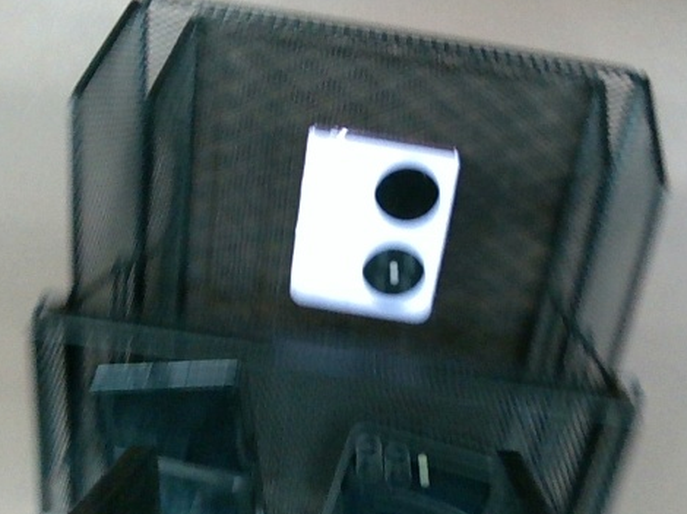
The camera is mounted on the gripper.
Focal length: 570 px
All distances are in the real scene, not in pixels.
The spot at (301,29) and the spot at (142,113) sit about 107mm from each other.
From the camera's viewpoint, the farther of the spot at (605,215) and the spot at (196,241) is the spot at (196,241).
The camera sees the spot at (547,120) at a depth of 336mm.
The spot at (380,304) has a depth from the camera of 291mm.
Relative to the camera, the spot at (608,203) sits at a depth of 280mm.
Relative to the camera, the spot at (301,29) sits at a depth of 332mm.
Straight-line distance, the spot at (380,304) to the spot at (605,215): 123mm.
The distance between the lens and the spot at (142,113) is 289mm.
